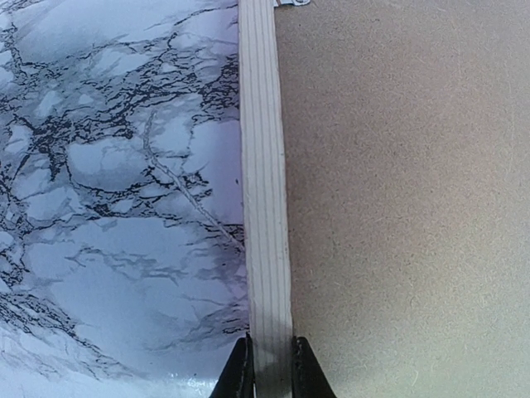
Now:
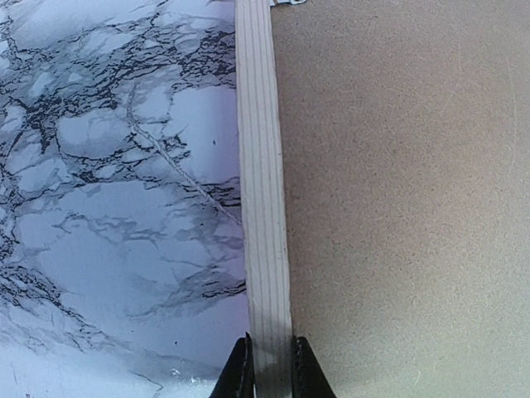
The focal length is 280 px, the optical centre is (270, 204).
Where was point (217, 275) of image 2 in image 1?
[238, 313]
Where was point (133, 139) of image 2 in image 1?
[151, 173]
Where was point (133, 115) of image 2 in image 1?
[151, 147]
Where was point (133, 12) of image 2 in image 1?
[148, 29]
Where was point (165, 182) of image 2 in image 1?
[185, 221]
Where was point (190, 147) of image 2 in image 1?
[211, 185]
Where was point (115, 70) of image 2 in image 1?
[130, 94]
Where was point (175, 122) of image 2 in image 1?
[196, 157]
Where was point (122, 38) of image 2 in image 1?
[137, 59]
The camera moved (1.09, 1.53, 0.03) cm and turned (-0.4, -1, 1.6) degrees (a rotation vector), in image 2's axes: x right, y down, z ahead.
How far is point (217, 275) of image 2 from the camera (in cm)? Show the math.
In image 1: (238, 313)
Lens distortion: too large to triangulate
Depth ~ 10.6 cm
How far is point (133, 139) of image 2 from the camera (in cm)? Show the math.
In image 1: (151, 173)
Lens distortion: too large to triangulate
Depth ~ 10.5 cm
